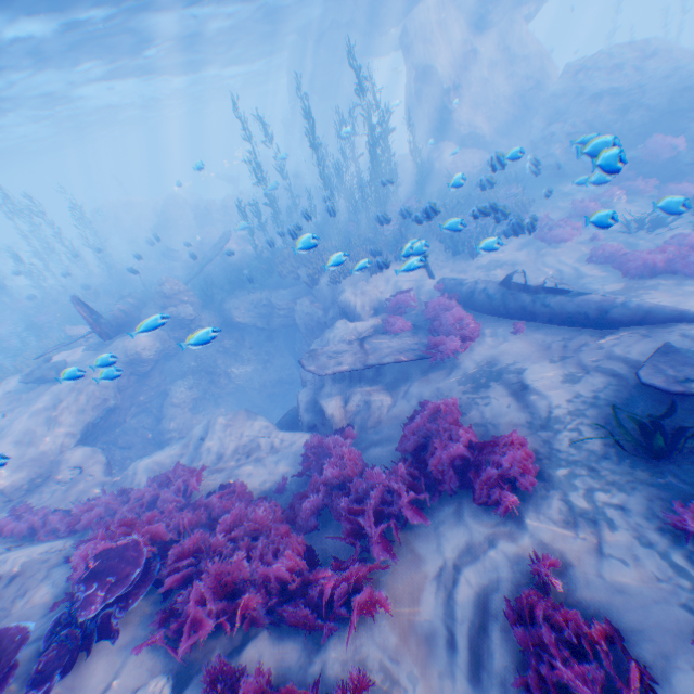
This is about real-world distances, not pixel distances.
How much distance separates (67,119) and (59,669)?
45.3 m

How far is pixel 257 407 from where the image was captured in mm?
18609

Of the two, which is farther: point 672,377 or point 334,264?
point 334,264

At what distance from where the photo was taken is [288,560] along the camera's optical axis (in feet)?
16.6

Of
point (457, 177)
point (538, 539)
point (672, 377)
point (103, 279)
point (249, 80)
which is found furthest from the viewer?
point (249, 80)

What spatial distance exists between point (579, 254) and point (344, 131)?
11.2 metres

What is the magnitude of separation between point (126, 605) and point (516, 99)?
28.6 meters

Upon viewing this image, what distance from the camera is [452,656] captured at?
3.72 metres

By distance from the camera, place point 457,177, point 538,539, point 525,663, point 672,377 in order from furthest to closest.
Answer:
point 457,177, point 672,377, point 538,539, point 525,663

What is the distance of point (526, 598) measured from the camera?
3.82 meters

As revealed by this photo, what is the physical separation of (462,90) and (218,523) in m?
24.8

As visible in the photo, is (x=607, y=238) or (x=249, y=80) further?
(x=249, y=80)

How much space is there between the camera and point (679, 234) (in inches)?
444

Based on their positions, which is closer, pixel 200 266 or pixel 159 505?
pixel 159 505

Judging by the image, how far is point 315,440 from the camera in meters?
8.44

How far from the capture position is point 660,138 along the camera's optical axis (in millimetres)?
14492

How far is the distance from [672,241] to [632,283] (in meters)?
2.76

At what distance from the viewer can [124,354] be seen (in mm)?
14344

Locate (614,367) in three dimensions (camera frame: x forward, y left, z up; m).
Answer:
(6.32, -4.87, -0.37)

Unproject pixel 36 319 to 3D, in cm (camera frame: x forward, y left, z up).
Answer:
(2033, 1820, 162)

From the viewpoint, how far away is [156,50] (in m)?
22.3

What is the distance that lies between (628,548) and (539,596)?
3.85ft

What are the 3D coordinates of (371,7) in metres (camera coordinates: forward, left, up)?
(22.75, -1.60, 22.29)
